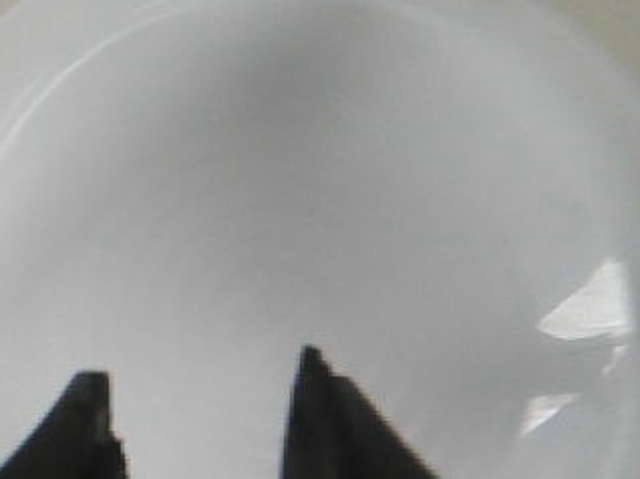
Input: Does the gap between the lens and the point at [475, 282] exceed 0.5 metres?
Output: No.
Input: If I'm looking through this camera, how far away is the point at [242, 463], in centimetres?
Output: Close to 22.1 centimetres.
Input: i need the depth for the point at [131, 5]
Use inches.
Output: That's 8.4 inches.
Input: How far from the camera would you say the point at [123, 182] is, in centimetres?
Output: Around 22.3 centimetres.
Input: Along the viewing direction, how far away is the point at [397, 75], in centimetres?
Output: That's 21.6 centimetres.
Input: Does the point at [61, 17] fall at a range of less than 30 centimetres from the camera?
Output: Yes.
